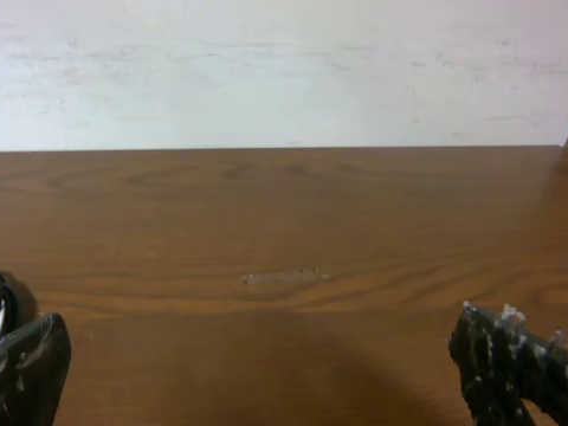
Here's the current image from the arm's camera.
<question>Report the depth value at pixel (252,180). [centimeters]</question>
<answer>52.5 cm.</answer>
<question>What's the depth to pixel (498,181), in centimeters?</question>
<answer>55.8 cm.</answer>
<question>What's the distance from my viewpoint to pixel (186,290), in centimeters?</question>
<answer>34.0 cm.</answer>
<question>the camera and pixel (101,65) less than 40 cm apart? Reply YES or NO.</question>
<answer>NO.</answer>
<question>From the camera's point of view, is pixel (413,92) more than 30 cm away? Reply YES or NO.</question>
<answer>YES.</answer>
